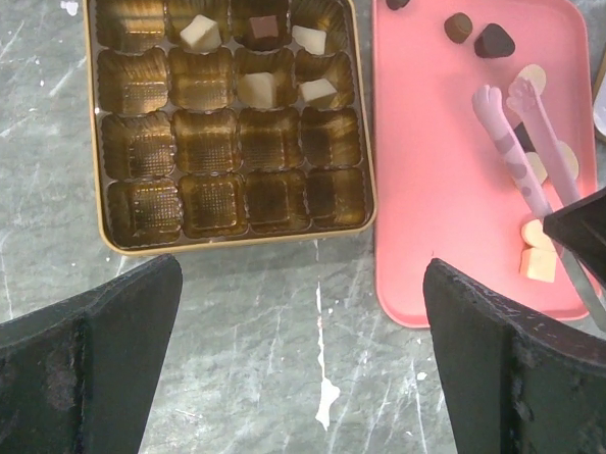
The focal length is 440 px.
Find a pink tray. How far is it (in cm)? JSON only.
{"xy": [433, 190], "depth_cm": 38.2}
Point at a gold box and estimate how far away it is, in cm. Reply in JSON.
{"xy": [96, 117], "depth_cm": 27.3}
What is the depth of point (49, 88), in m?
0.318
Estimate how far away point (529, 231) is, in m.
0.385
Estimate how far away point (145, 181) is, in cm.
30.8
